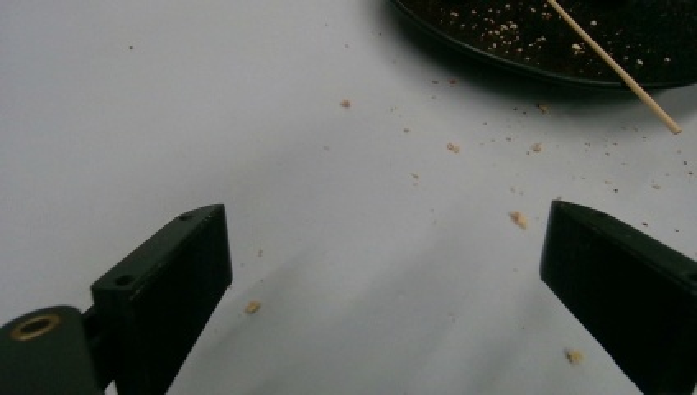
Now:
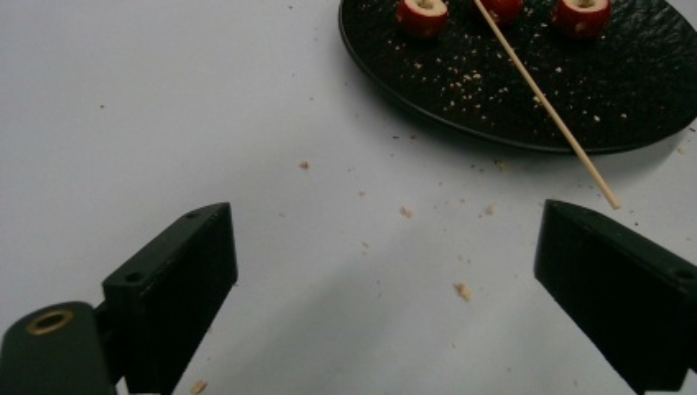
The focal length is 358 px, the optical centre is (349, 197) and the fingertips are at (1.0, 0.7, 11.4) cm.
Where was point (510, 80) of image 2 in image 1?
[547, 31]
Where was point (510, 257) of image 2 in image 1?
[562, 190]
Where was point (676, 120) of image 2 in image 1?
out of view
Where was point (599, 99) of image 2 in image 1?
[638, 48]
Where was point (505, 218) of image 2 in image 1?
[553, 154]
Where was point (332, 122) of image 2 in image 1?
[370, 67]
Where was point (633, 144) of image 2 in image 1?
[685, 80]
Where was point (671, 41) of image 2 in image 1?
out of view
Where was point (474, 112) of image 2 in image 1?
[517, 54]
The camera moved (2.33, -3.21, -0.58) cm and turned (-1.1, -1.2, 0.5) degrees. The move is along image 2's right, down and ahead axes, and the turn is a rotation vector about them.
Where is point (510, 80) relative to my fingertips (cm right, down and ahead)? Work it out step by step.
In image 1: (547, 31)
Lens distortion: small
Corrected for the turn = (547, 31) rotated by (1.1, 1.2, -0.5) degrees = (557, 19)
Parallax in y = 19 - 80 = -61 px
Pixels from centre = 19 - 197 = -178 px
Depth = (focal length * move down - pixels from centre * move ahead) / parallax = (358 * (-3.21) - (-178) * (-0.58)) / (-61) = (-1149.18 - 103.24) / (-61) = -1252.42 / (-61) = 20.5 cm
Right of the camera = (x - centre x) * depth / focal length = (510 - 349) * 20.5 / 358 = 9.2 cm
Down from the camera = (y - centre y) * depth / focal length = (80 - 197) * 20.5 / 358 = -6.7 cm
Offset = (right, down, depth) - fingertips = (9.2, -6.7, 20.5) - (1.0, 0.7, 11.4) = (8.2, -7.4, 9.1) cm
If I closed now, would that point be between the fingertips? no
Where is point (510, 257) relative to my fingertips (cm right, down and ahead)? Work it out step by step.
In image 1: (562, 190)
Lens distortion: small
Corrected for the turn = (562, 190) rotated by (1.1, 1.2, -0.5) degrees = (572, 181)
Parallax in y = 181 - 257 = -76 px
Pixels from centre = 181 - 197 = -16 px
Depth = (focal length * move down - pixels from centre * move ahead) / parallax = (358 * (-3.21) - (-16) * (-0.58)) / (-76) = (-1149.18 - 9.28) / (-76) = -1158.46 / (-76) = 15.2 cm
Right of the camera = (x - centre x) * depth / focal length = (510 - 349) * 15.2 / 358 = 6.8 cm
Down from the camera = (y - centre y) * depth / focal length = (257 - 197) * 15.2 / 358 = 2.5 cm
Offset = (right, down, depth) - fingertips = (6.8, 2.5, 15.2) - (1.0, 0.7, 11.4) = (5.8, 1.8, 3.8) cm
If I closed now, would that point be between the fingertips? no
